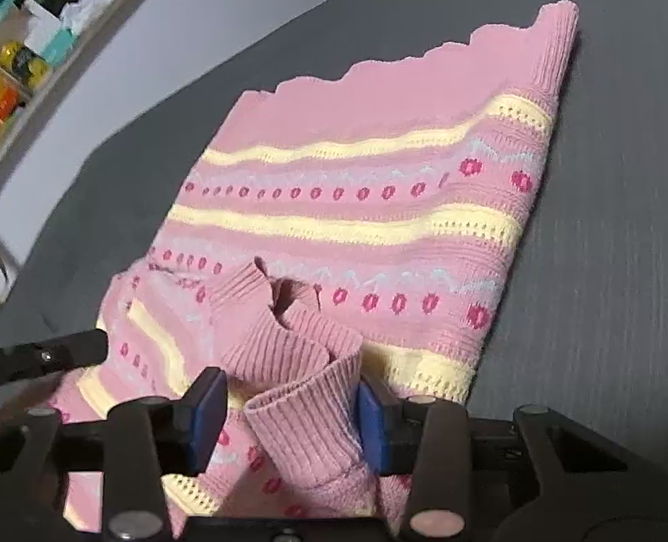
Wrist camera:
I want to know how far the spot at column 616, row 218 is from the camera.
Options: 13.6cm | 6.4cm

13.6cm

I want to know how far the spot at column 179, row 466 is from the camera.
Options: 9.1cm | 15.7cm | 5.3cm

9.1cm

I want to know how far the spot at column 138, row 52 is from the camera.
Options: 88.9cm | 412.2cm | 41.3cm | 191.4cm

88.9cm

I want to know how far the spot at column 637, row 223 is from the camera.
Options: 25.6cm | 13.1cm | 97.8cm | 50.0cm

13.1cm

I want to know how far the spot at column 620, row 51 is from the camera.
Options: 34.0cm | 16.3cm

16.3cm

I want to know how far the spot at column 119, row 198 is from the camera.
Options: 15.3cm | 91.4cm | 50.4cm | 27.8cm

50.4cm

